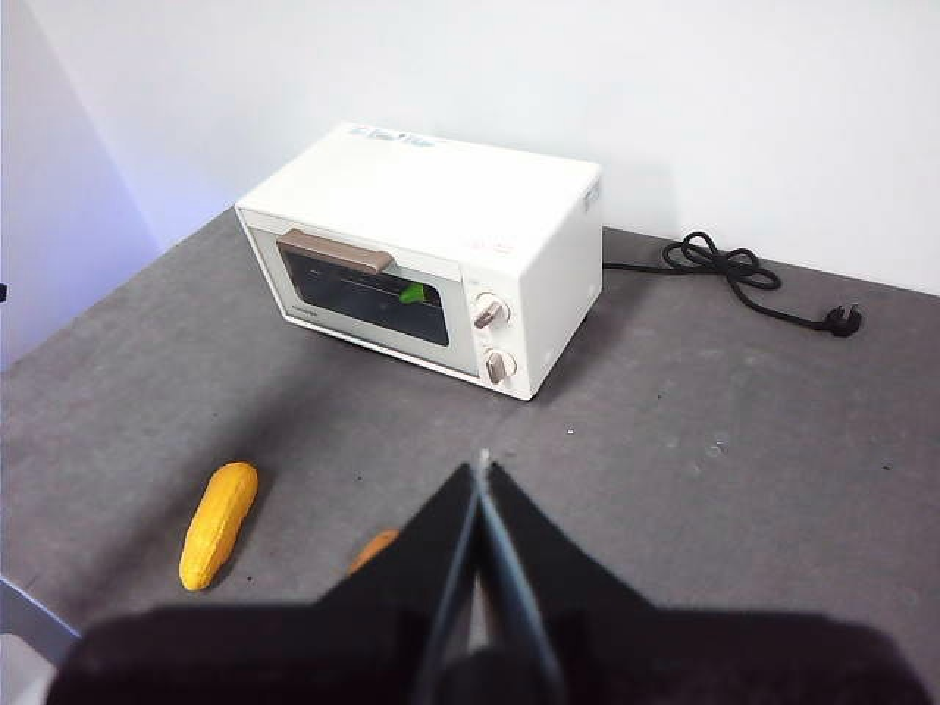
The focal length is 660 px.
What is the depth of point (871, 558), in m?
0.58
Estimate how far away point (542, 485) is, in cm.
67.0
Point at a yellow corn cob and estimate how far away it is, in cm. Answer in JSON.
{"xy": [223, 507], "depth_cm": 64.9}
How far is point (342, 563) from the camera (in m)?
0.63
